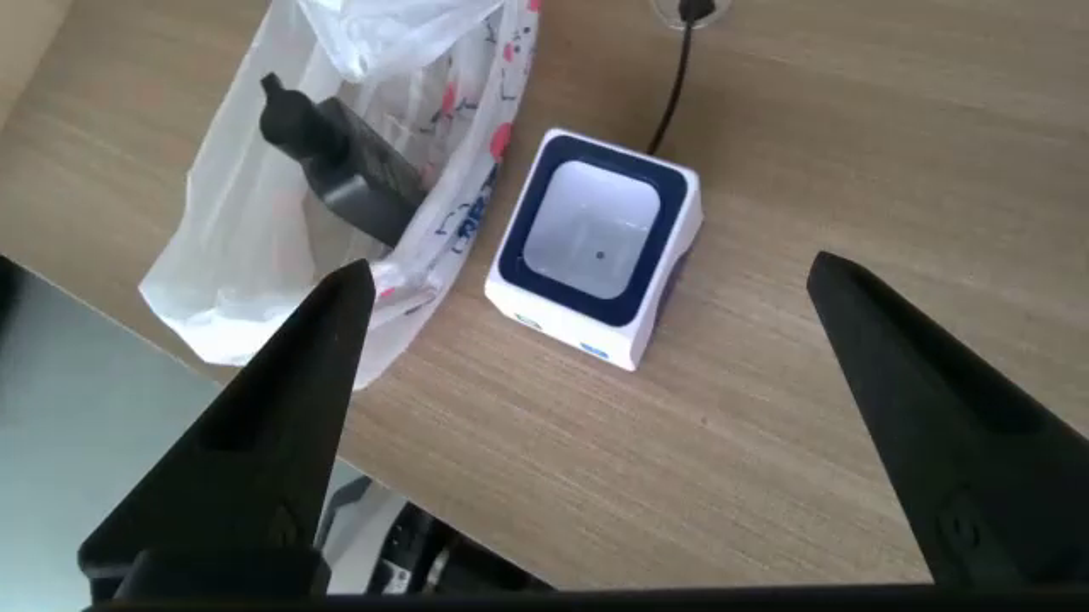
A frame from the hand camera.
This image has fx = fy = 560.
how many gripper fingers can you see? two
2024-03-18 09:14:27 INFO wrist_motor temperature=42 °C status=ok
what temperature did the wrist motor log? 42 °c
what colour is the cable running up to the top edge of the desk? black
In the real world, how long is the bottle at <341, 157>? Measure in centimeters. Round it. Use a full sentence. Lengthwise, the bottle at <341, 157> comes in at around 11 cm.
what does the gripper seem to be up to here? scanning items from a bag
